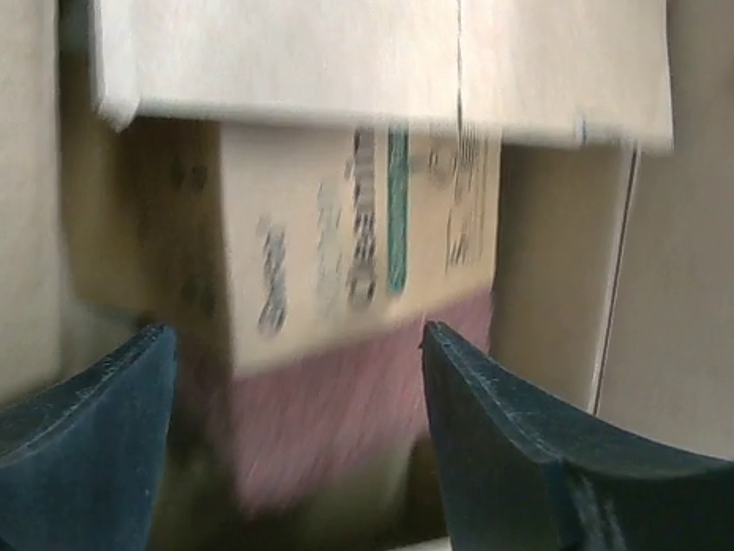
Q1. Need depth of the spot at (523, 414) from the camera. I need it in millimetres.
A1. Roughly 91 millimetres.

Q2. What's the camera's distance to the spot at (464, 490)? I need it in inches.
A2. Roughly 4.3 inches.

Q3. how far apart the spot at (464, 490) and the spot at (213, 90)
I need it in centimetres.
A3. Roughly 7.9 centimetres.

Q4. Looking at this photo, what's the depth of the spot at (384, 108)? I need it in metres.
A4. Roughly 0.111 metres.

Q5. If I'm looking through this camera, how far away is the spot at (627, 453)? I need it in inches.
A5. Roughly 2.9 inches.

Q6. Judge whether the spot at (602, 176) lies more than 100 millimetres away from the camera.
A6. Yes.

